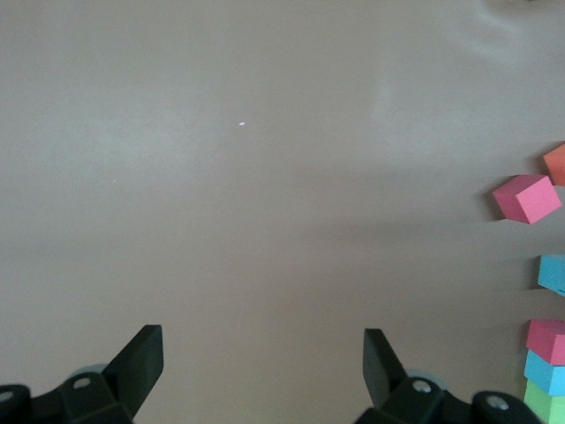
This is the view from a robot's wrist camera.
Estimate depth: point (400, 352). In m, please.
About 0.660 meters.
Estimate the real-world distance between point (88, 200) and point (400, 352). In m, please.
About 0.633 meters.
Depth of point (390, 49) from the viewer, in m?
About 0.564 meters.
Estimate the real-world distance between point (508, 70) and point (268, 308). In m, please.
About 0.590 meters.
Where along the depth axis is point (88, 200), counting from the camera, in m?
About 0.576 meters.
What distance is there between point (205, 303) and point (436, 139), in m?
About 0.503 meters.
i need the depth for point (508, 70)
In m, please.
About 0.581 meters.
